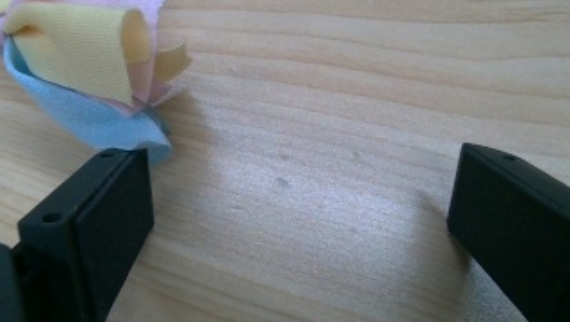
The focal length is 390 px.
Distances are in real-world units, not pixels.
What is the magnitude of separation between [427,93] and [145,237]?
92 mm

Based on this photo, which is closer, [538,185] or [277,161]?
[538,185]

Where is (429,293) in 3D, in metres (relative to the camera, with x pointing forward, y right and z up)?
(0.097, 0.035, -0.032)

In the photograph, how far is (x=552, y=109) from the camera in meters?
0.122

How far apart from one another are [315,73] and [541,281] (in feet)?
0.268

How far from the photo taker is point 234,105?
118mm

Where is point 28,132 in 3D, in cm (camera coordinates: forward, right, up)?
(11.1, -7.5, 0.8)

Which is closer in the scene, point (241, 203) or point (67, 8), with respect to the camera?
point (67, 8)

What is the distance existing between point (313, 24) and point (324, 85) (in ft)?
0.086

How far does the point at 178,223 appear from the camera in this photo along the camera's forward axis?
102 millimetres

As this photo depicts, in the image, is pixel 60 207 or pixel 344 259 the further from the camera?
pixel 344 259

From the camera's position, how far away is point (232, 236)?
101 mm

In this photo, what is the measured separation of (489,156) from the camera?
0.082 metres

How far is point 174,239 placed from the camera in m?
0.100

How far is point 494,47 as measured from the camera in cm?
13.3

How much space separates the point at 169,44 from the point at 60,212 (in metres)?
0.083

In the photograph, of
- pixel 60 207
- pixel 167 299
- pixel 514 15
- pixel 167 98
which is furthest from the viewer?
pixel 514 15

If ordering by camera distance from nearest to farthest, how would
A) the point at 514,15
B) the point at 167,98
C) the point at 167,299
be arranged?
the point at 167,299
the point at 167,98
the point at 514,15

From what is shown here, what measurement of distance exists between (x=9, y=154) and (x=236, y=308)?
3.04 inches

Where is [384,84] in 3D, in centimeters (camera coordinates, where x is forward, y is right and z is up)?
(12.4, 3.1, 2.4)

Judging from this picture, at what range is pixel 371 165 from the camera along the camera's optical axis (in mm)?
111

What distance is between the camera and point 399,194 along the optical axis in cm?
10.8

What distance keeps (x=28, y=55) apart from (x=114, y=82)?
2.5 centimetres
